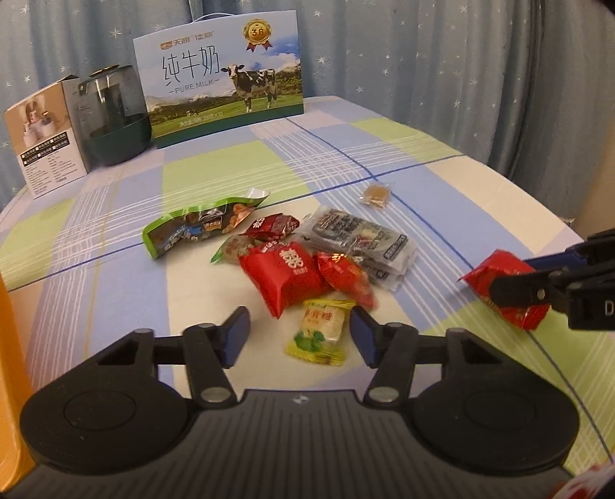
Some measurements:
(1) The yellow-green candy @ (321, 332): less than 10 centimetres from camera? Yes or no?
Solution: no
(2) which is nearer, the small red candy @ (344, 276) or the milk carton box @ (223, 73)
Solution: the small red candy
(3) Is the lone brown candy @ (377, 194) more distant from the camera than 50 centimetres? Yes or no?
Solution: no
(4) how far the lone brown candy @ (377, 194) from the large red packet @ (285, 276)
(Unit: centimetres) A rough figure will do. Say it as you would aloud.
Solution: fourteen centimetres
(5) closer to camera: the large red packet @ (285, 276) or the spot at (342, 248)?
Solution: the large red packet @ (285, 276)
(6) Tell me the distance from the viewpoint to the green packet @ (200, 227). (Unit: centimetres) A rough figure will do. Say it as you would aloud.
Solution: twenty-two centimetres
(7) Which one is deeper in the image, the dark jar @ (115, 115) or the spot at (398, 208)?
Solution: the dark jar @ (115, 115)
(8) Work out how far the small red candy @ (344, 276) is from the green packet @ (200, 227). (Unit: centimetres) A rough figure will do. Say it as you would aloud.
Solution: thirteen centimetres
